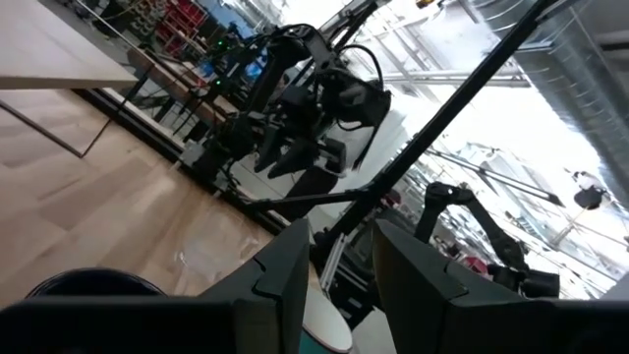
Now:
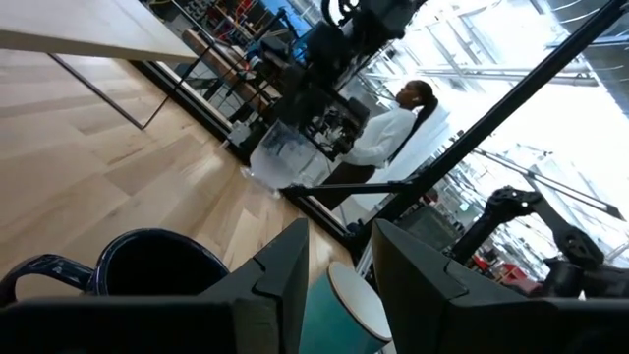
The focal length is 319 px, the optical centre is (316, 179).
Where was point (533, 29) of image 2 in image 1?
[470, 36]
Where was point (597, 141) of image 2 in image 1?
[535, 136]
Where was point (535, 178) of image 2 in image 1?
[486, 174]
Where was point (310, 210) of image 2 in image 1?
[269, 225]
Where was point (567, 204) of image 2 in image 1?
[516, 195]
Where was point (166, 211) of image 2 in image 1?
[110, 244]
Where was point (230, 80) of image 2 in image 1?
[182, 97]
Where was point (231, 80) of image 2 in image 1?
[183, 97]
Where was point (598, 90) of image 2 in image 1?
[530, 91]
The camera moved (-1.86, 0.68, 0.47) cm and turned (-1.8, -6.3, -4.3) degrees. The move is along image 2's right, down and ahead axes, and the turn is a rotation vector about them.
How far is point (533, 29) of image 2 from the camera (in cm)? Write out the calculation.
Same point in image 1: (470, 36)
Lens distortion: small
With the camera's turn undone = (470, 36) rotated by (1.8, 6.3, 4.3) degrees = (530, 28)
Shift in x = 530 - 533 = -3 px, too small to triangulate
Depth by eye ≈ 313.8 cm
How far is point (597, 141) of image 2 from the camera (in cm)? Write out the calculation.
Same point in image 1: (535, 136)
Lens distortion: small
With the camera's turn undone = (535, 136) rotated by (1.8, 6.3, 4.3) degrees = (596, 141)
Shift in x = 596 - 597 = -1 px, too small to triangulate
Depth by eye ≈ 321.1 cm
